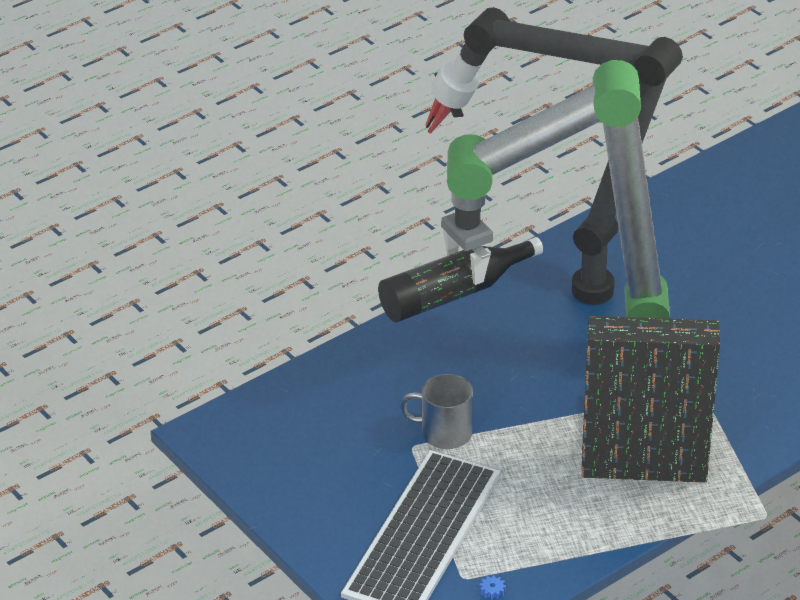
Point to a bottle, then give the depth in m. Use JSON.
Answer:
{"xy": [447, 280], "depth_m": 4.165}

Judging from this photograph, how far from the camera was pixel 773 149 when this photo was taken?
15.863 feet

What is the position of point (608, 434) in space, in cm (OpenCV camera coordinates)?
(34.4, 22.2, 407.2)

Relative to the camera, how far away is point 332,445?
13.812 ft

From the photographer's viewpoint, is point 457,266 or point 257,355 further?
point 257,355

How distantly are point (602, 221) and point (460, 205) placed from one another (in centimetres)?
37.5

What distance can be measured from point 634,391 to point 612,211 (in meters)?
0.459

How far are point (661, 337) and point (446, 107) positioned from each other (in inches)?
27.89

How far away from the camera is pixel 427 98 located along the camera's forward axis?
6380mm

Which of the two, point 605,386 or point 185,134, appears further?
point 185,134

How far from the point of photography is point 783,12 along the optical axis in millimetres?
6663

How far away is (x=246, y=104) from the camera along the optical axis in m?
6.369

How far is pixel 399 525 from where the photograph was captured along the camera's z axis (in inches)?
159.12

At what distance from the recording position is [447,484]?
410.9 centimetres

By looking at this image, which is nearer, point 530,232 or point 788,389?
point 788,389

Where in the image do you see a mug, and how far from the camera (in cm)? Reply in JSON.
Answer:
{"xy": [444, 411], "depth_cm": 414.2}

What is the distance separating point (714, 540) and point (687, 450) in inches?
44.11

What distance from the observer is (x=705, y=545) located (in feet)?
16.891

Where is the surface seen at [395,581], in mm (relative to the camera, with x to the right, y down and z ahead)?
(-7, 450, 3942)
